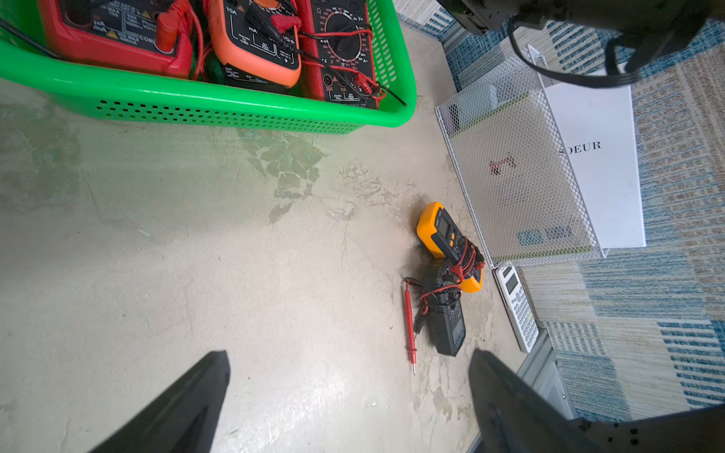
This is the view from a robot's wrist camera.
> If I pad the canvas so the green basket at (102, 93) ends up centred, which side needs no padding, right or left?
right
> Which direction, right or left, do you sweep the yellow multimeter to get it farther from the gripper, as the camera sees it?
right
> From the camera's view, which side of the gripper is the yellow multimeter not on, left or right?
left
